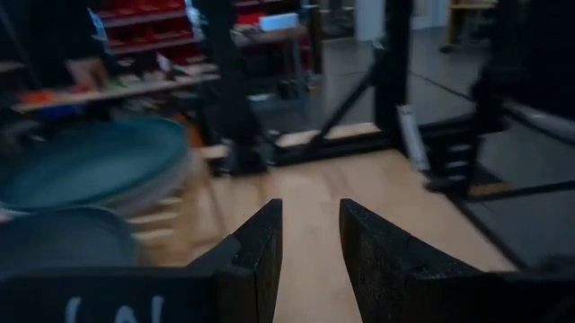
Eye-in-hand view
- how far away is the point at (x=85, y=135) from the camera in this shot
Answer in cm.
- The estimated depth of the point at (x=85, y=135) from the camera is 37.1 cm.
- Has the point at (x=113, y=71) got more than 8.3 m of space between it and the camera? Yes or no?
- no
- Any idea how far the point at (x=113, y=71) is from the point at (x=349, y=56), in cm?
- The distance of the point at (x=113, y=71) from the point at (x=349, y=56) is about 351.4 cm.
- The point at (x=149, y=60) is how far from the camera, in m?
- The range from the camera to the point at (x=149, y=60) is 3.323 m.
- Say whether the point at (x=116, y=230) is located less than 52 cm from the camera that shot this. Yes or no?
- yes
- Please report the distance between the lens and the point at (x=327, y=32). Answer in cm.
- From the viewpoint of this photo, the point at (x=327, y=32) is 518.2 cm away.
